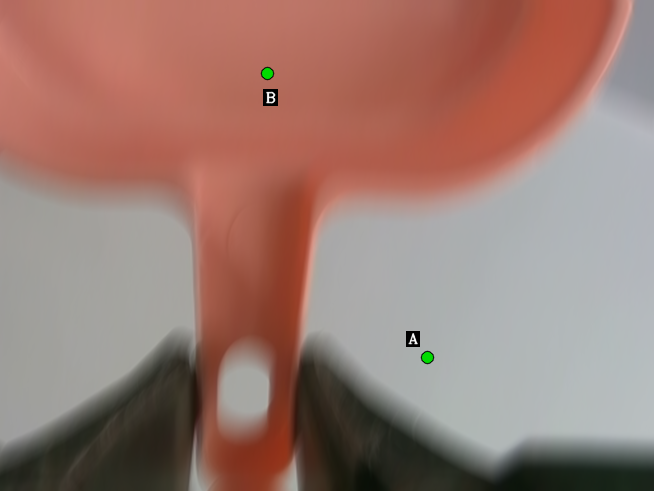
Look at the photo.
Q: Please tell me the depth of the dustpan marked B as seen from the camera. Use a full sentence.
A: From where the picture was taken, the dustpan marked B is about 131 millimeters away.
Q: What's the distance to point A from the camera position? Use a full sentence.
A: From the lens, point A is about 438 millimeters away.
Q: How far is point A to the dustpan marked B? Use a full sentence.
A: The straight-line distance between point A and the dustpan marked B is 344 millimeters.
